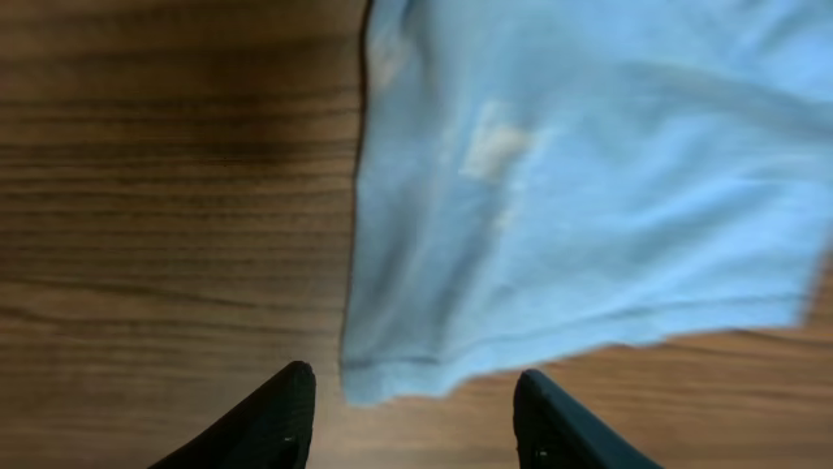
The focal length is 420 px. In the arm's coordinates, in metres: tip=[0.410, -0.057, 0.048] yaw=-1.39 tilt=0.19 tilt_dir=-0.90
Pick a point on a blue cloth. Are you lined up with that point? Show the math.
Blue cloth: pixel (596, 170)
Where the gripper would land: (388, 278)
Offset right in the picture ≈ 0.072 m
Offset up in the picture ≈ 0.036 m
Picture right, in the arm's axes = (cos(yaw), sin(yaw)) = (cos(-1.39), sin(-1.39)) = (0.180, -0.984)
Picture up, in the arm's axes = (-sin(yaw), cos(yaw)) = (0.984, 0.180)
Move = offset right × picture right + offset up × picture up = 0.072 × (0.180, -0.984) + 0.036 × (0.984, 0.180) = (0.048, -0.064) m
Goal = tip + move = (0.410, -0.057) + (0.048, -0.064) = (0.458, -0.121) m
Length of the move = √(0.048² + (-0.064)²) = 0.080 m
Lined up (within 0.02 m)? 0.080 ≥ 0.02, so no
